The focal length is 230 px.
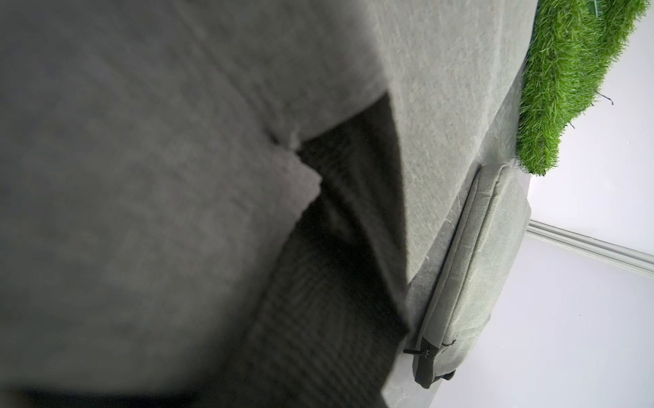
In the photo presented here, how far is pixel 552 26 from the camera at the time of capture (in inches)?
10.09

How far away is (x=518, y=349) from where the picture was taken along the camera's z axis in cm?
60.9

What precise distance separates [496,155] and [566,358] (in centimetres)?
59.7

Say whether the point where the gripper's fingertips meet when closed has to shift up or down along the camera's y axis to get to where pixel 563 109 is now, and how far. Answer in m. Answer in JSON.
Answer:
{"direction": "up", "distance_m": 0.169}

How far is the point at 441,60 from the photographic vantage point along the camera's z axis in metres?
0.109

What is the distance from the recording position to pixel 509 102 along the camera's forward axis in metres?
0.303

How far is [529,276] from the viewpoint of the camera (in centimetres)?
67.6

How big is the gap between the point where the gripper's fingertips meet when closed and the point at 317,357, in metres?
0.026

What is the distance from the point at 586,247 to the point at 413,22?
89.5cm

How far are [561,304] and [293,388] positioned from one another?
87.3cm

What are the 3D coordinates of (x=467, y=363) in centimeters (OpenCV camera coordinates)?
(38.8, 42.4, 63.4)

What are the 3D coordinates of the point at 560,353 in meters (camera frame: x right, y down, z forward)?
(0.584, 0.359, 0.572)

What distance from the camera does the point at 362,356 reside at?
73mm

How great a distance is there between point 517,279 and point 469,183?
0.599 meters

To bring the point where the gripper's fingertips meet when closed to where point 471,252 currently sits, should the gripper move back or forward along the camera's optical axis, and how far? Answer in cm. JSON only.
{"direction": "forward", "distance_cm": 18.6}

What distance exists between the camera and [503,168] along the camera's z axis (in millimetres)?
281

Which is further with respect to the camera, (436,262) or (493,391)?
(493,391)

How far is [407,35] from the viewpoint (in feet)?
0.296

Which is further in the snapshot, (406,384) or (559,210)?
(559,210)

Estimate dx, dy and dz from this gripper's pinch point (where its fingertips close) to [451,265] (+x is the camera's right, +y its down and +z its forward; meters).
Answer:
(0.161, 0.028, 0.203)

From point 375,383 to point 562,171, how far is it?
2.402ft

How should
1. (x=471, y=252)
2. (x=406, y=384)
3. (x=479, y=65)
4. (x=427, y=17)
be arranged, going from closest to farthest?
(x=427, y=17), (x=479, y=65), (x=471, y=252), (x=406, y=384)

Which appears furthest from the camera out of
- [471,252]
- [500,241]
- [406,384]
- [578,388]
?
[578,388]

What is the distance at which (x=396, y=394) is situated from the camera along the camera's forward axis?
366 millimetres

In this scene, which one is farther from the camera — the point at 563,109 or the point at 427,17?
the point at 563,109

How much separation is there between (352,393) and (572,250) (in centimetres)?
92.4

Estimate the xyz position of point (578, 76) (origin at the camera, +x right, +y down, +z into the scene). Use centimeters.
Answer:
(34.0, -15.9, 30.9)
